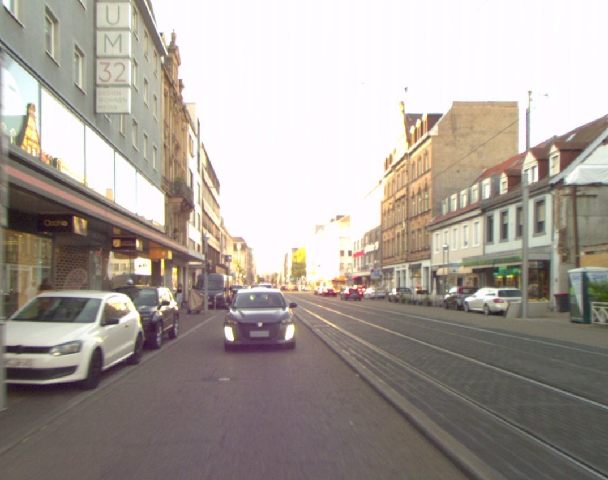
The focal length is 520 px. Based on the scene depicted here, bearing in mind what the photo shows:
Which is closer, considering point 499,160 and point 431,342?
point 431,342

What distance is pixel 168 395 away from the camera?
7595 millimetres

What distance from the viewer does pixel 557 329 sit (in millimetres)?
19662

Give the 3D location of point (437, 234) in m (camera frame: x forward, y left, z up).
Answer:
(51.18, -12.60, 0.31)

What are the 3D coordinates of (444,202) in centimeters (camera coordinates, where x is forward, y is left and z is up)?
(5134, -1318, 339)

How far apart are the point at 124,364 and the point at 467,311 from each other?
25.9 m

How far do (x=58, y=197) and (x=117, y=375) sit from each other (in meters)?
5.04

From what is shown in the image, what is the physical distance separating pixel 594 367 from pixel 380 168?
70200 mm

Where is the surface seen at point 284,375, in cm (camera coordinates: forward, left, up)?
(924, 38, -249)

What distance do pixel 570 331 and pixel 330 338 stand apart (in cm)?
972

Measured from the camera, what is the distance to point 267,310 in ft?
43.3

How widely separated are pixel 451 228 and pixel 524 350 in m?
35.8

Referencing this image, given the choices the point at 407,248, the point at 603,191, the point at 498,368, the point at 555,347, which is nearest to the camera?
the point at 498,368

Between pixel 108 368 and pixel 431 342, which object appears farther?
pixel 431 342

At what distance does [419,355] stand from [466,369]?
1.58m

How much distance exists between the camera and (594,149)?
30.8 m

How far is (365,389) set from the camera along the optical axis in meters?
7.76

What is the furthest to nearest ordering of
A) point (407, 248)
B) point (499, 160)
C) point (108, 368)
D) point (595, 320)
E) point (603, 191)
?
point (407, 248), point (499, 160), point (603, 191), point (595, 320), point (108, 368)

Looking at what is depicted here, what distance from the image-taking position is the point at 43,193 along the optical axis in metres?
11.1

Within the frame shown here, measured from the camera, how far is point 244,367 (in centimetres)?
1013

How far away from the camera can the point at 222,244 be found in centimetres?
7948

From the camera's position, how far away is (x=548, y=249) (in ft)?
100

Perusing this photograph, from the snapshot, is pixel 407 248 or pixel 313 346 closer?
pixel 313 346
